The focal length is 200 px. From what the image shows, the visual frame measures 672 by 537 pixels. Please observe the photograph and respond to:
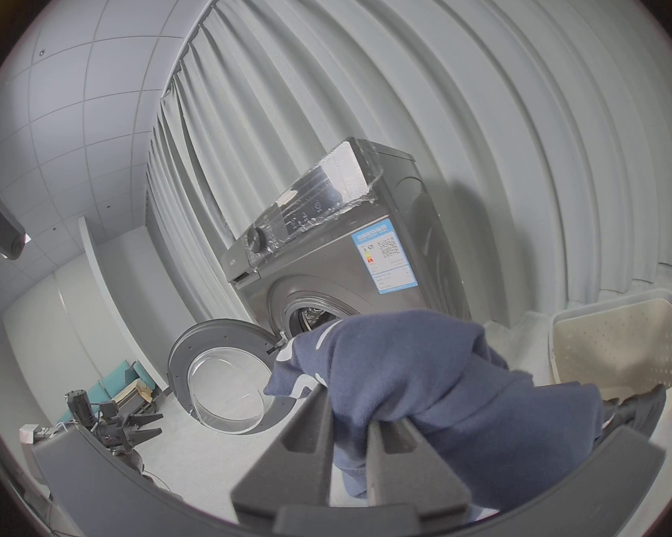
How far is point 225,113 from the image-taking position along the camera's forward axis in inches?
39.37

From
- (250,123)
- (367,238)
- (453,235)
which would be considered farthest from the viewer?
(250,123)

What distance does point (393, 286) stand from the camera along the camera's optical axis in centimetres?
30.8

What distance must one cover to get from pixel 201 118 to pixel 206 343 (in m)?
1.606

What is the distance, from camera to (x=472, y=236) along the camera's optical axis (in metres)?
0.703

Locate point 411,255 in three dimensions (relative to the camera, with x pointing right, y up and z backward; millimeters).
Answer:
(110, 19, -278)

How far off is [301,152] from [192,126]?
3.968ft

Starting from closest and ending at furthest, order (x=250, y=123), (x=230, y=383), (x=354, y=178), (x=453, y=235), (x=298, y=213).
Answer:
1. (x=354, y=178)
2. (x=298, y=213)
3. (x=230, y=383)
4. (x=453, y=235)
5. (x=250, y=123)

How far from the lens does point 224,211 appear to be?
52.89 inches

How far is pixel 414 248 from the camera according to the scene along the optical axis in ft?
0.936

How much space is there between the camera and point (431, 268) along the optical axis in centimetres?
33.2

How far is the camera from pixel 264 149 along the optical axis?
0.963 metres

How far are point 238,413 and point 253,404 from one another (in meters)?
0.078

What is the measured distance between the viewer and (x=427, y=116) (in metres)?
0.582

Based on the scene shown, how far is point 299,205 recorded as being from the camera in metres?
0.335

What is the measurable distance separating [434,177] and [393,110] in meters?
0.310

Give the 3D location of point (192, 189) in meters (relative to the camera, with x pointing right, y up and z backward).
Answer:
(-1.187, 0.654, -1.367)

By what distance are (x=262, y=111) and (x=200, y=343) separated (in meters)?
1.204

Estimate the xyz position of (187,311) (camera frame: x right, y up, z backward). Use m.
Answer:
(-2.993, -0.842, -3.404)

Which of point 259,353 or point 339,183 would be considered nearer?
point 339,183

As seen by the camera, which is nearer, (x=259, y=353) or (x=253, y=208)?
(x=259, y=353)

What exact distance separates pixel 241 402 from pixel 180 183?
1727mm
